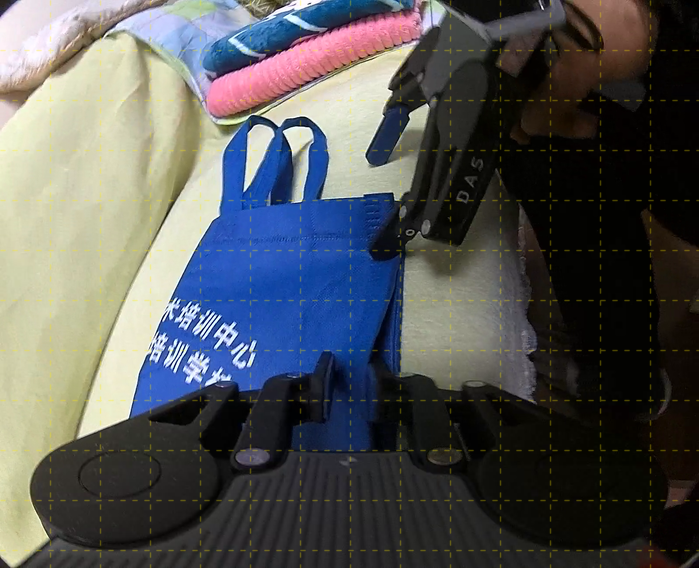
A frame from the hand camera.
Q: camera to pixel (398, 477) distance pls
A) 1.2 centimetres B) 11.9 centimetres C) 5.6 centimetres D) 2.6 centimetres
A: C
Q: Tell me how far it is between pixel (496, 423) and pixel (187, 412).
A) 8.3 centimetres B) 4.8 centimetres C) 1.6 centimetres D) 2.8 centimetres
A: A
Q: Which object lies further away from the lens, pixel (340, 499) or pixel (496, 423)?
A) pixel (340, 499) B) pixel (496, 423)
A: B
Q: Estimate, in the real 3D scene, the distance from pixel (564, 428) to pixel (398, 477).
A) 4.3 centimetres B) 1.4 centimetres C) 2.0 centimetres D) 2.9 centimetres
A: A
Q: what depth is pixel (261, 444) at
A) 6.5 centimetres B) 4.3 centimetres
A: A
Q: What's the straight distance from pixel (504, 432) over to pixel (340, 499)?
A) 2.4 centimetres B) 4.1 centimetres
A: B
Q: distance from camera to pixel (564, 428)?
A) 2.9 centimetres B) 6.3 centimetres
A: B
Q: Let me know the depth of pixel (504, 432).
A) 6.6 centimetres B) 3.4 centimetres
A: A
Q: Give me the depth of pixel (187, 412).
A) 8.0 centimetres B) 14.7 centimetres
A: A
